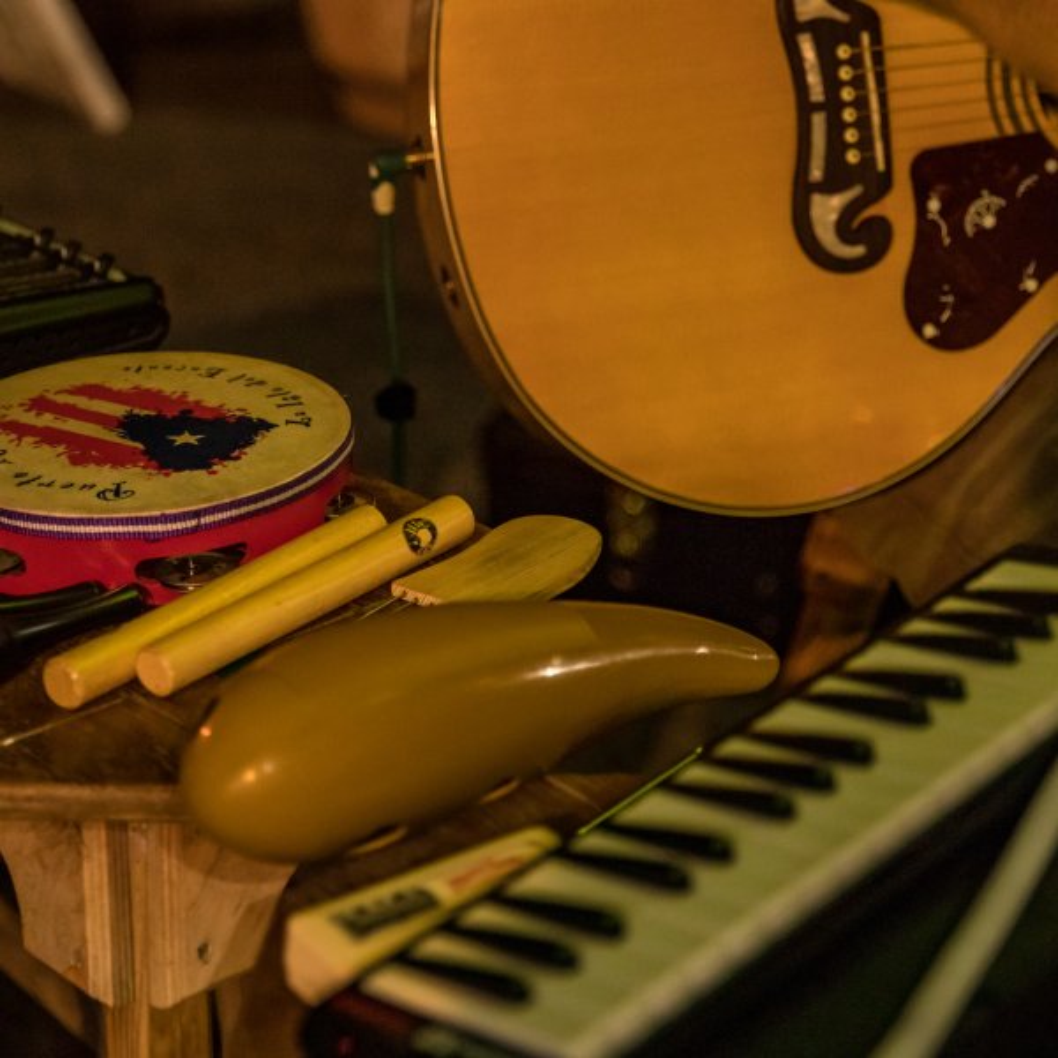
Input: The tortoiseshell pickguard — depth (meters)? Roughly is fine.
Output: 1.7 metres.
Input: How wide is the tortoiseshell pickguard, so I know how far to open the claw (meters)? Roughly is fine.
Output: 0.1 metres.
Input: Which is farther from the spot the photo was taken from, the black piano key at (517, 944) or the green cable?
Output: The green cable.
